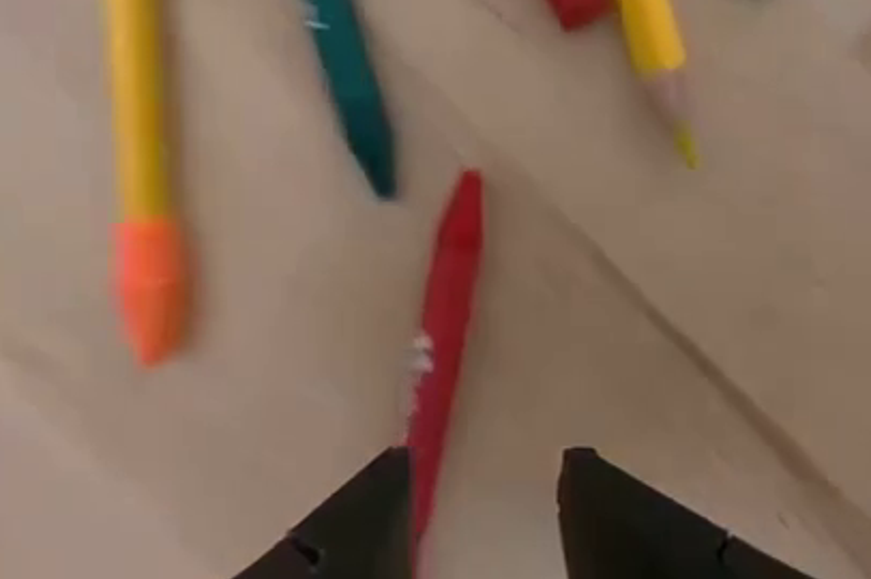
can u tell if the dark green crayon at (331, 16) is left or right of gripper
Left.

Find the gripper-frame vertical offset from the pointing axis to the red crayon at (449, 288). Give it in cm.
Up: 2.7 cm.

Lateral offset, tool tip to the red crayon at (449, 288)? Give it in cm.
Left: 0.7 cm.

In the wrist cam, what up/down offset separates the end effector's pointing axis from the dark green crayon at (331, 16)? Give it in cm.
Up: 6.7 cm.

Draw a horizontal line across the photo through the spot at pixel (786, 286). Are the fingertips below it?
Yes.

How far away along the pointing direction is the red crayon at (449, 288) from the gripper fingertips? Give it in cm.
1.3 cm.

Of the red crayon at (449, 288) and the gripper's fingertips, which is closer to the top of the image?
The red crayon at (449, 288).

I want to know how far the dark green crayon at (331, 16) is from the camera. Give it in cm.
10.4 cm.

